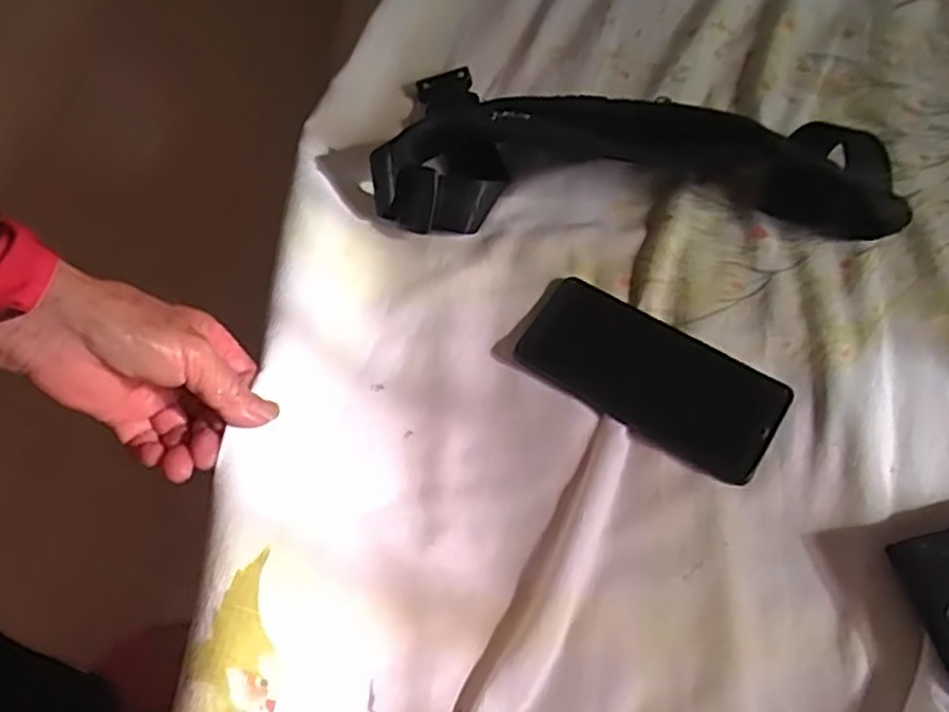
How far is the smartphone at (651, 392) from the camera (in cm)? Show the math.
Opposite edges: (529, 322), (769, 446)
True size across the line of sight ≈ 16.8 cm
Size in pixels = √((769 - 529)² + (446 - 322)²) = 270 px
Focal length ≈ 760 px
Depth = focal length · true size / size in pixels = 760 · 16.8 / 270 = 47.3 cm
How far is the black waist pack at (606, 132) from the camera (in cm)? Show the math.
Opposite edges: (367, 157), (890, 167)
True size across the line of sight ≈ 35.3 cm
Size in pixels = √((890 - 367)² + (167 - 157)²) = 523 px
Depth = focal length · true size / size in pixels = 760 · 35.3 / 523 = 51.3 cm
